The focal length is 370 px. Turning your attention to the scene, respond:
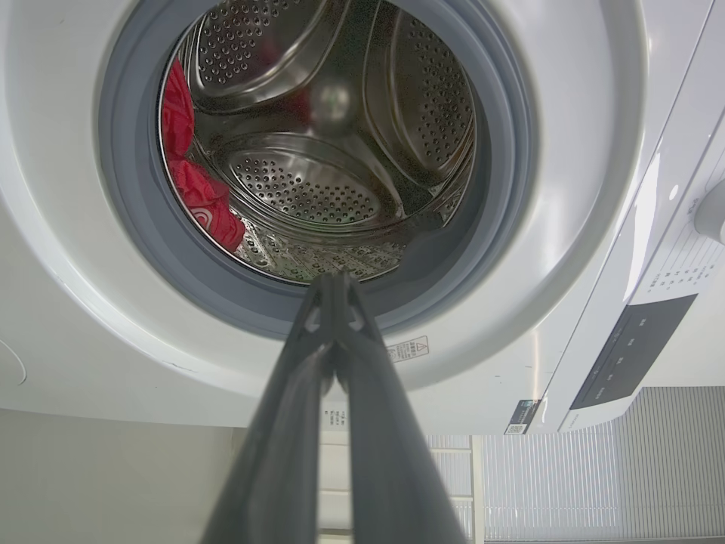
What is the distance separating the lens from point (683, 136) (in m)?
0.268

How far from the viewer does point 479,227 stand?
1.062 feet

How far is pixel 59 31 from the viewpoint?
0.236 m

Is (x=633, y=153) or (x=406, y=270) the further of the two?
(x=406, y=270)

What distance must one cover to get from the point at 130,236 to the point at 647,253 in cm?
45.3

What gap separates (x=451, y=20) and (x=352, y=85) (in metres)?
0.393

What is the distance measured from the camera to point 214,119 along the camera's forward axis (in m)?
0.634

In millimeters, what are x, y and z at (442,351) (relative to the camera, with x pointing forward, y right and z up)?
(406, 85, -85)

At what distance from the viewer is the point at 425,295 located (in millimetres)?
365

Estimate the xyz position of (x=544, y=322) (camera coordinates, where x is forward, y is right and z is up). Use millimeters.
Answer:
(362, 170, -47)

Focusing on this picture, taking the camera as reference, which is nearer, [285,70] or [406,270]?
[406,270]

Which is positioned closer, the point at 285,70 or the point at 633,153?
the point at 633,153

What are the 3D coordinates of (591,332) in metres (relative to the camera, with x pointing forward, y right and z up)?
(0.373, 0.221, -0.059)

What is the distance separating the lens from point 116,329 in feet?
1.205

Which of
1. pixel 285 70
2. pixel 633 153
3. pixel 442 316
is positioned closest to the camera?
pixel 633 153

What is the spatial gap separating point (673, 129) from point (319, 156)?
0.519m

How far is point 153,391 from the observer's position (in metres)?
0.418

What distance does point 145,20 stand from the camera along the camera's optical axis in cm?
23.5

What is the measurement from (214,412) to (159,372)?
83 mm

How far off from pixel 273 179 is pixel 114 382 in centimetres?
43.5

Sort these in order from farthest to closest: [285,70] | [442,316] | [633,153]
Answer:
[285,70] > [442,316] > [633,153]

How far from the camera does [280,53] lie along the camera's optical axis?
1.886ft

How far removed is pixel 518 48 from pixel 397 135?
0.403 metres
